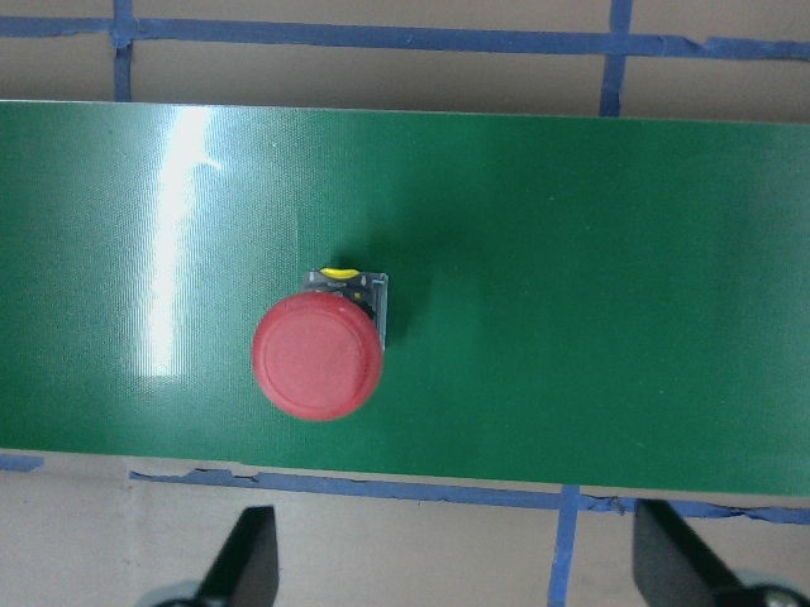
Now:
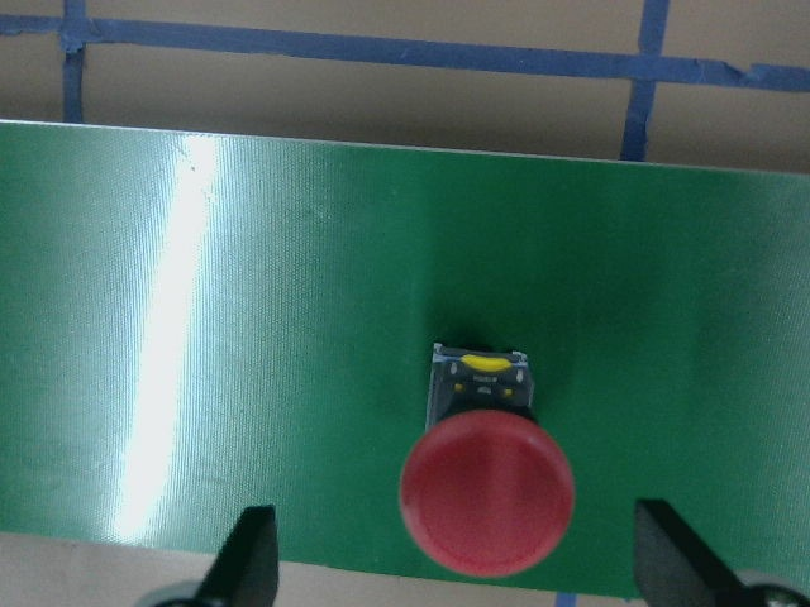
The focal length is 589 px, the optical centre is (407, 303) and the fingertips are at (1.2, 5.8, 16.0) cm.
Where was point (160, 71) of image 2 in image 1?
[197, 61]
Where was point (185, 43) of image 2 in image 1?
[219, 37]
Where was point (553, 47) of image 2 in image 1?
[537, 29]
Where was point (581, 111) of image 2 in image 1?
[563, 83]
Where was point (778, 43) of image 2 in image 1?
[732, 19]
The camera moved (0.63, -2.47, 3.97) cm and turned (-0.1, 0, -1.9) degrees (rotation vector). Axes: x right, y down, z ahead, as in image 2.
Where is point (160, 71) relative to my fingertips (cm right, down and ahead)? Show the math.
Same point in image 1: (197, 61)
Lens distortion: small
Without the rotation = (197, 61) rotated by (0.1, 0, 1.9) degrees = (205, 53)
Disparity in x = 205 − 160 = 45 px
Pixels from centre = 205 − 407 = -202 px
Depth = (focal length × move right − pixels from centre × move ahead) ÷ disparity = (589 × 0.63 − (-202) × 3.97) ÷ 45 = (371.07 − (-801.94)) ÷ 45 = 1173.01 ÷ 45 = 26.1 cm
Right of the camera = (x − centre x) × depth ÷ focal length = (160 − 407) × 26.1 ÷ 589 = -10.9 cm
Down from the camera = (y − centre y) × depth ÷ focal length = (71 − 303) × 26.1 ÷ 589 = -10.3 cm
From the fingertips = (right, down, depth) − fingertips = (-10.9, -10.3, 26.1) − (1.2, 5.8, 16.0) = (-12.1, -16.1, 10.1) cm
Between the fingers? no
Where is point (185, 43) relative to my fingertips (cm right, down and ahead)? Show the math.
Same point in image 1: (219, 37)
Lens distortion: small
Without the rotation = (219, 37) rotated by (0.1, 0, 1.9) degrees = (228, 30)
Disparity in x = 228 − 185 = 43 px
Pixels from centre = 228 − 407 = -179 px
Depth = (focal length × move right − pixels from centre × move ahead) ÷ disparity = (589 × 0.63 − (-179) × 3.97) ÷ 43 = (371.07 − (-710.63)) ÷ 43 = 1081.7 ÷ 43 = 25.2 cm
Right of the camera = (x − centre x) × depth ÷ focal length = (185 − 407) × 25.2 ÷ 589 = -9.5 cm
Down from the camera = (y − centre y) × depth ÷ focal length = (43 − 303) × 25.2 ÷ 589 = -11.1 cm
From the fingertips = (right, down, depth) − fingertips = (-9.5, -11.1, 25.2) − (1.2, 5.8, 16.0) = (-10.7, -16.9, 9.2) cm
Between the fingers? no
